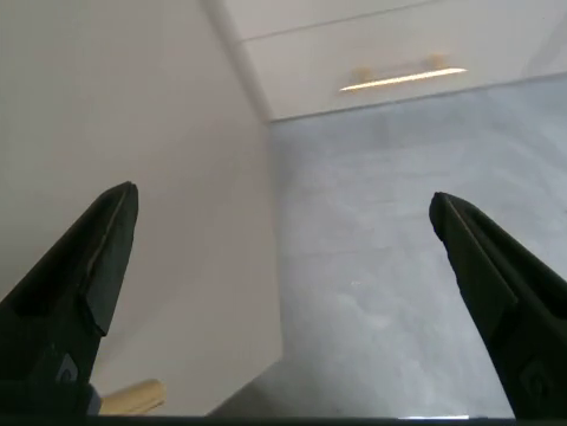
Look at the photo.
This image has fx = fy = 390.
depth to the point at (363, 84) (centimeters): 64.3
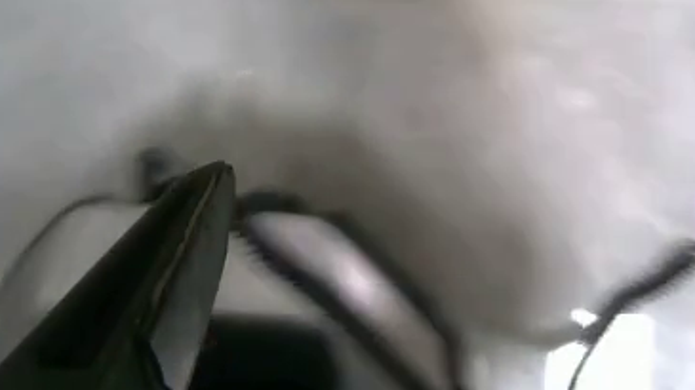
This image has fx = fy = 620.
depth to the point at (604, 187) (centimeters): 67.8
